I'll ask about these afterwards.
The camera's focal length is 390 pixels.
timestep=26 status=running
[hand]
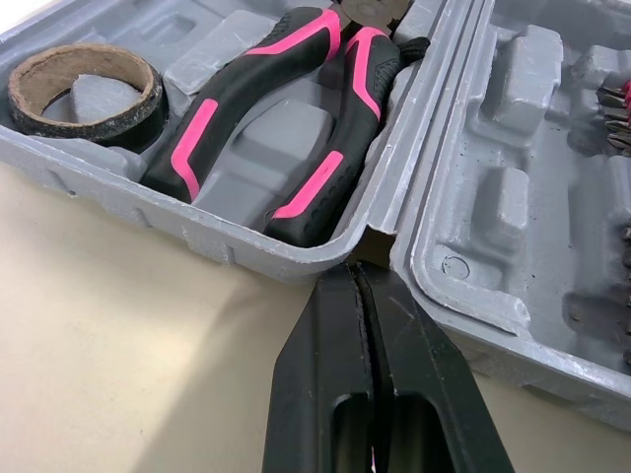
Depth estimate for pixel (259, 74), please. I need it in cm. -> 12.0 centimetres.
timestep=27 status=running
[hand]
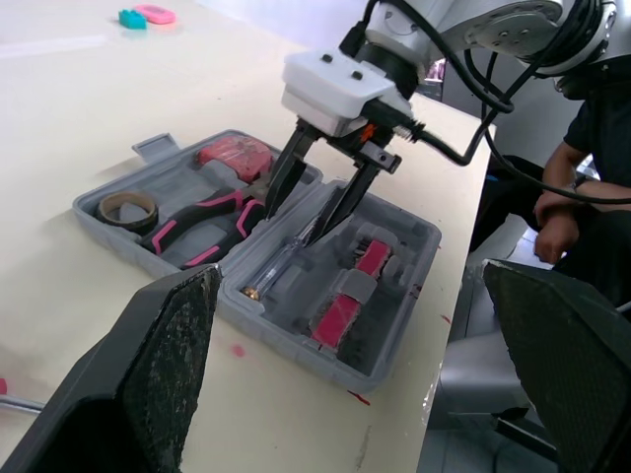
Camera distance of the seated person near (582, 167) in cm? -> 97.4 centimetres.
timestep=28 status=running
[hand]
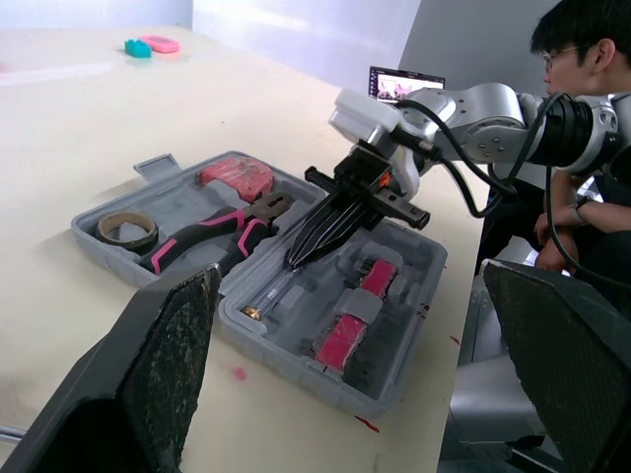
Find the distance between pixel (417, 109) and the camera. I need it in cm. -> 30.3 centimetres.
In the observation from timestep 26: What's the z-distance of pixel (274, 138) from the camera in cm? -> 11.8 centimetres.
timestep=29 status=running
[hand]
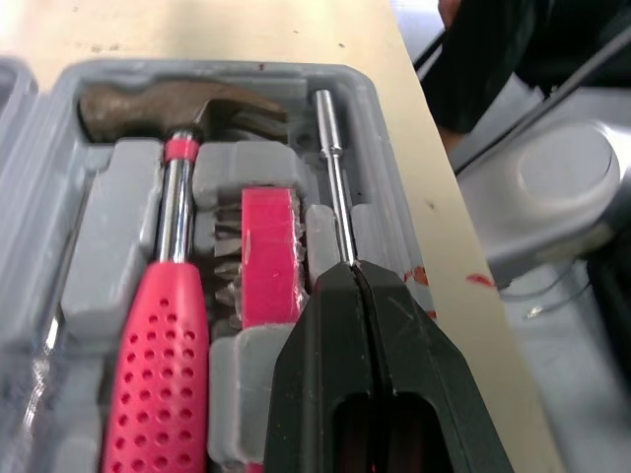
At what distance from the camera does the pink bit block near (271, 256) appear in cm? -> 10.7 centimetres.
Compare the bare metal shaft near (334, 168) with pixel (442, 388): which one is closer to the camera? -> Pixel (442, 388).
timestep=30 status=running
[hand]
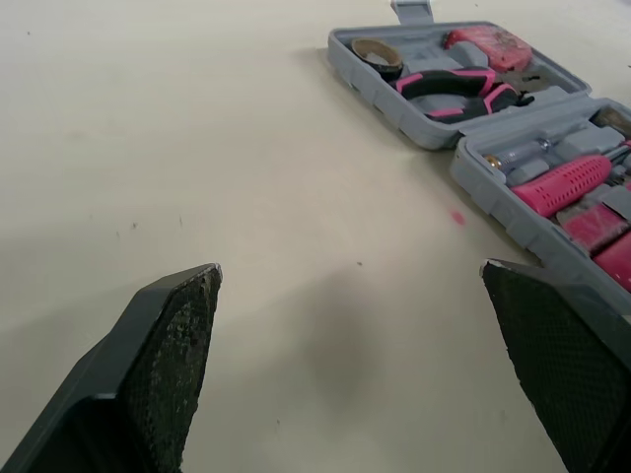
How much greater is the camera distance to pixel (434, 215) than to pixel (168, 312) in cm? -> 12.0 centimetres.
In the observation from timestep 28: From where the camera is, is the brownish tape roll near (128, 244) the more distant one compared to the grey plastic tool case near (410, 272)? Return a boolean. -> False
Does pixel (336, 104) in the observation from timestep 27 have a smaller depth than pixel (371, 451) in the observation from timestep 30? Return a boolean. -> False
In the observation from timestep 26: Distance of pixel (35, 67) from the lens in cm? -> 10.8 centimetres.
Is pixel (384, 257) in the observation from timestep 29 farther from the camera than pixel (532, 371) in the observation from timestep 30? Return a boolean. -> True
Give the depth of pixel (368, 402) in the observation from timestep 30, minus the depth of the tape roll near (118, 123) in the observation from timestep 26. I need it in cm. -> 2.0 centimetres.
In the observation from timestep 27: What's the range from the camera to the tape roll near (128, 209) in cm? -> 27.5 centimetres.
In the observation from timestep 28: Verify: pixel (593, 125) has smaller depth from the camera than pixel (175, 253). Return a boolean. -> False
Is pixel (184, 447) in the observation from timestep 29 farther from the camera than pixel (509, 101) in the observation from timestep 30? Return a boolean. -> False
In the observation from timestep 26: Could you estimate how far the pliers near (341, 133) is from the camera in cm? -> 11.1 centimetres.
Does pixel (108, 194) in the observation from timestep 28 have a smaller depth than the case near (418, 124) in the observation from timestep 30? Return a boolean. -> False
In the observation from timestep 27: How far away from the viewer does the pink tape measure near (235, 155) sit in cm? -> 35.6 centimetres.
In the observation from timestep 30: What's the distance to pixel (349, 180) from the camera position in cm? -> 19.0 centimetres.
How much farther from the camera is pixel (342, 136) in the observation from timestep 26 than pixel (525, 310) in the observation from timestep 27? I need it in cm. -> 2.5 centimetres.
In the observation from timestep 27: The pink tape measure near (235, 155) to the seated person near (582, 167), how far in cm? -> 97.1 centimetres.
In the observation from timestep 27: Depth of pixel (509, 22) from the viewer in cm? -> 24.4 centimetres.
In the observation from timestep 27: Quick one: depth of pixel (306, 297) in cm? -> 26.0 centimetres.
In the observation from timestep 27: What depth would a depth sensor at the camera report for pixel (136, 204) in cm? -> 28.1 centimetres.
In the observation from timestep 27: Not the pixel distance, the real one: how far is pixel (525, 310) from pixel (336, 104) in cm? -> 13.7 centimetres.
